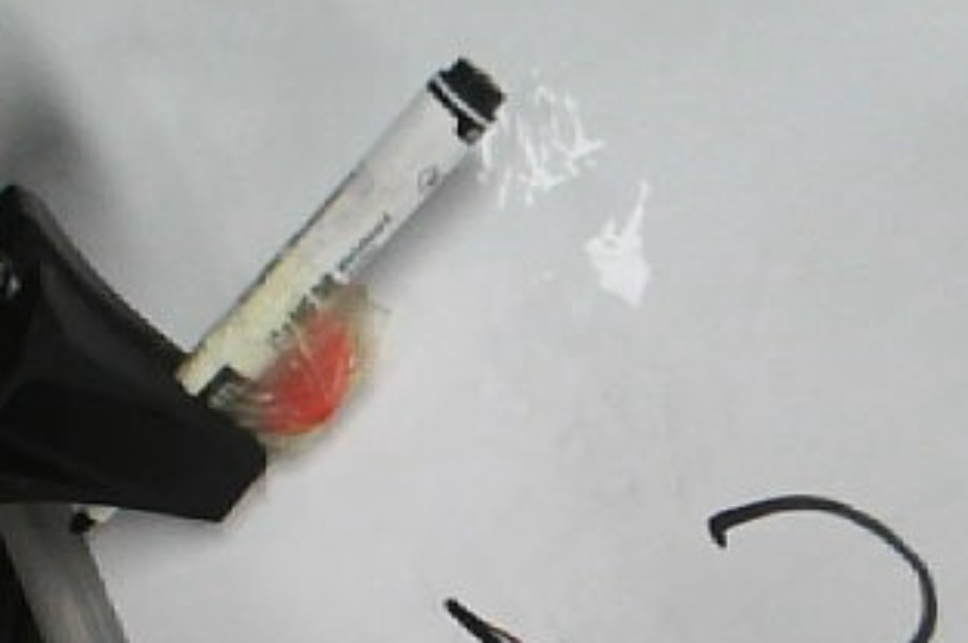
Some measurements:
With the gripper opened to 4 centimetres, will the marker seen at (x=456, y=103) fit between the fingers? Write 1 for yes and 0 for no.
1
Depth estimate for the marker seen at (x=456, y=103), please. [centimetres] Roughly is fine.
31
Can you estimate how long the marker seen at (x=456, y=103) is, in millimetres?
91
